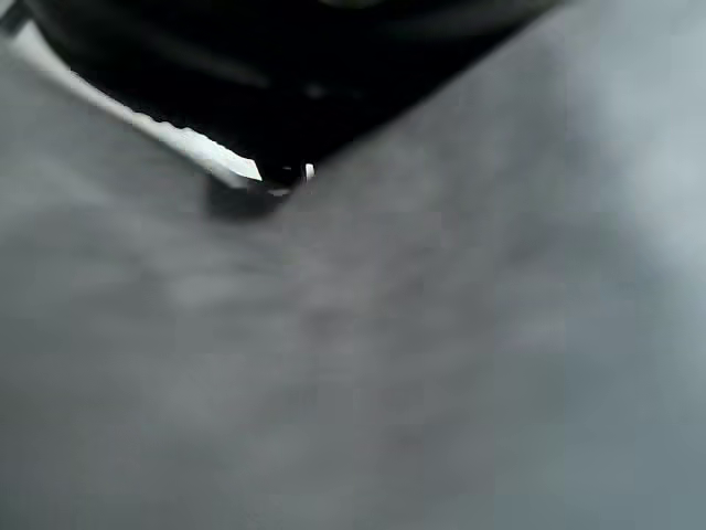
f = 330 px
(1) Along the viewing direction, how far away is the spot at pixel [569, 283]?
Solution: Along the camera's viewing axis, the spot at pixel [569, 283] is 0.054 m out.
(2) Camera distance of the spot at pixel [205, 160]?
Solution: From the lens, the spot at pixel [205, 160] is about 0.064 m away.
(3) More than 0.2 m between the camera and the spot at pixel [245, 230]? (Y/N)
Solution: N
(4) Camera-to-spot at pixel [243, 236] range?
Solution: The spot at pixel [243, 236] sits 0.074 m from the camera.
(5) How far does the camera sit from the spot at pixel [120, 128]?
Solution: Looking through the camera, the spot at pixel [120, 128] is about 0.063 m away.
(6) Please verify whether the lens is less than 0.04 m from the spot at pixel [590, 24]. (Y/N)
Solution: N
(7) What's the z-distance of the spot at pixel [328, 176] from the camera?
Solution: The camera's distance to the spot at pixel [328, 176] comes out to 0.065 m.
